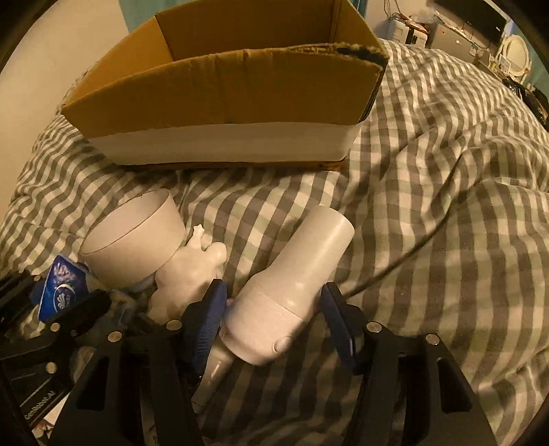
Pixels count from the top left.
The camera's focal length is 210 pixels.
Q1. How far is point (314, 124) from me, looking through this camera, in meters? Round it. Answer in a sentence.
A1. Point (314, 124) has a depth from the camera of 0.11 m.

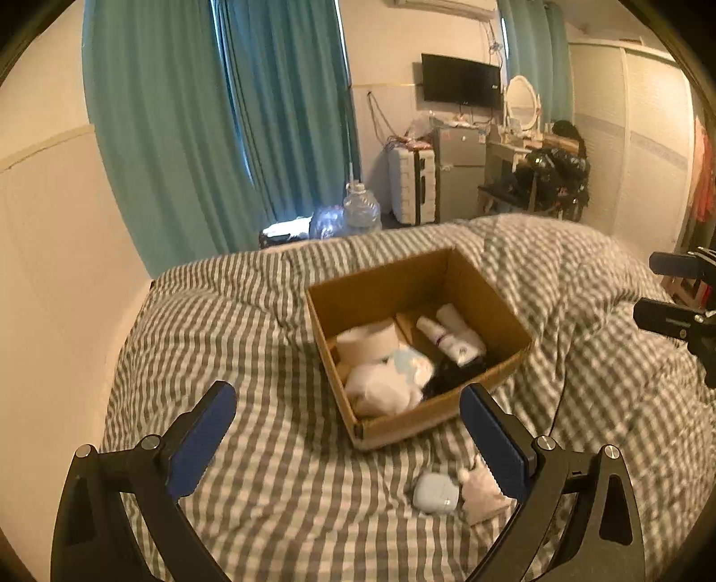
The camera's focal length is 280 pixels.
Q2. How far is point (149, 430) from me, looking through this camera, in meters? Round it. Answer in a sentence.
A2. Point (149, 430) has a depth from the camera of 0.25 m.

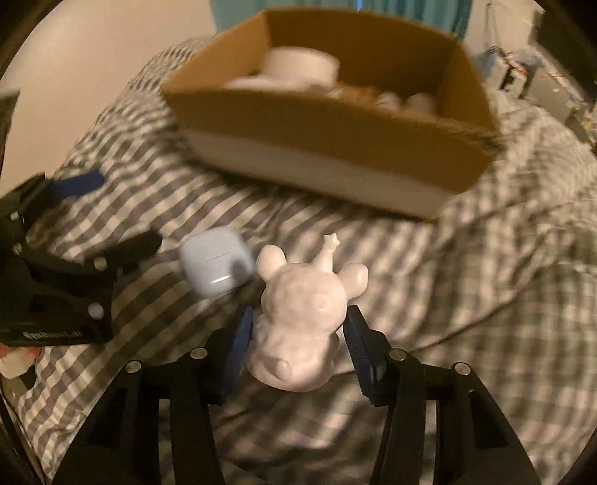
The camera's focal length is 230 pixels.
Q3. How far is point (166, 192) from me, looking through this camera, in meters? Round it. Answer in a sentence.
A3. Point (166, 192) has a depth from the camera of 0.17 m.

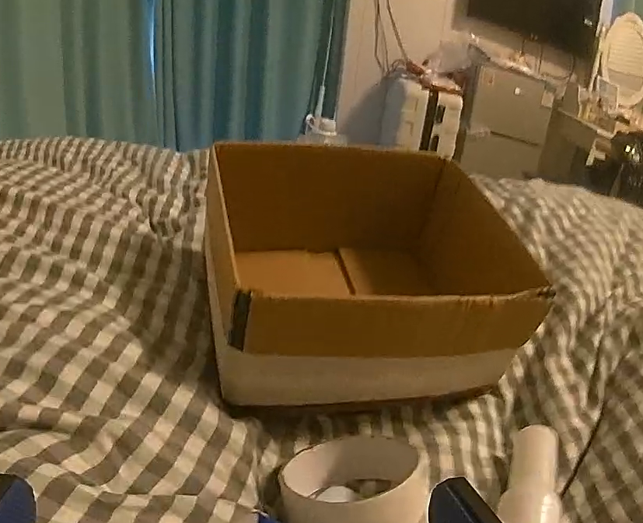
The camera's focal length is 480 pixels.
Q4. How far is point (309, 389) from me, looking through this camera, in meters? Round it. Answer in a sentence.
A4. Point (309, 389) has a depth from the camera of 0.30 m.

